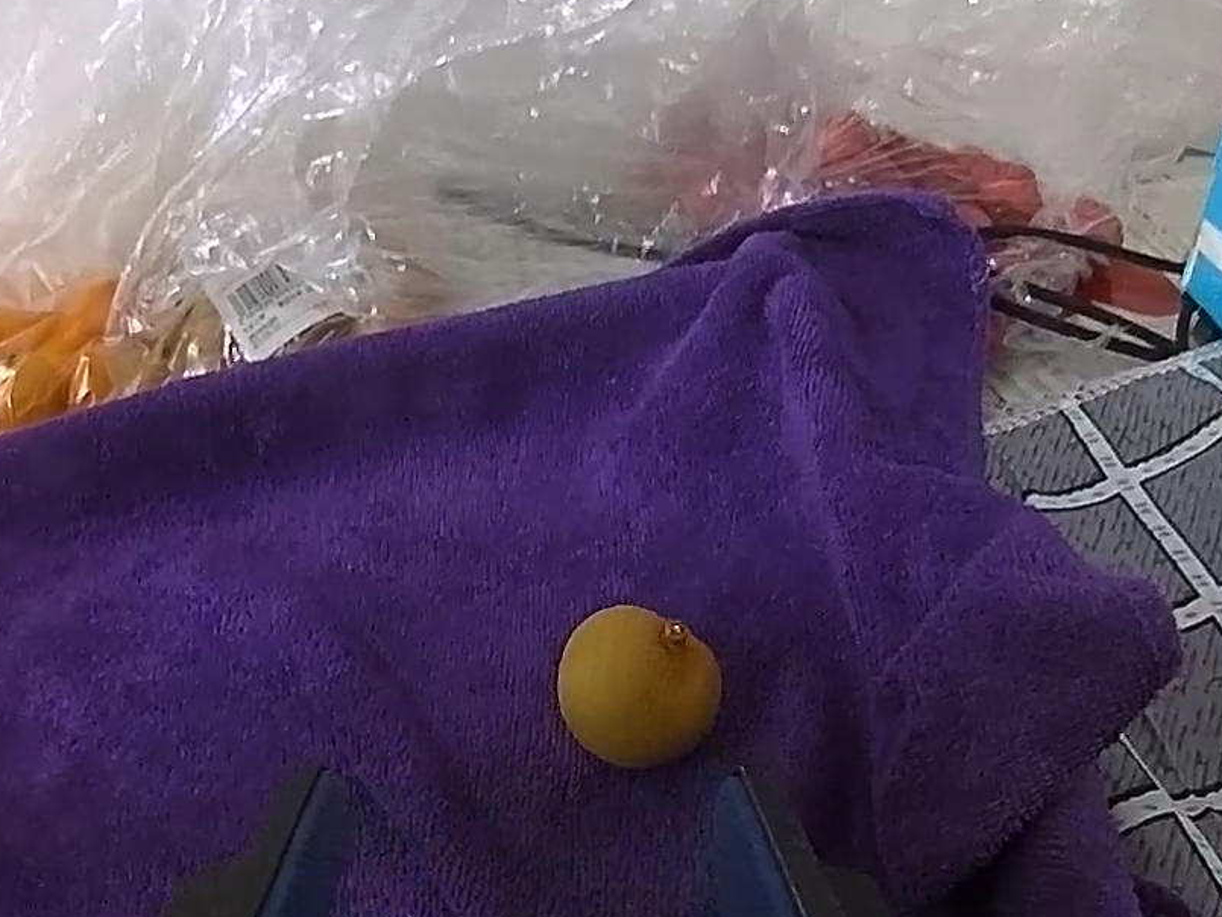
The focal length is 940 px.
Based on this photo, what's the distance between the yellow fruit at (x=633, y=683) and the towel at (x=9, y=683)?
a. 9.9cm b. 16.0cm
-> b. 16.0cm
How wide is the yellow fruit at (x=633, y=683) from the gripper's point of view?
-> 2.7cm
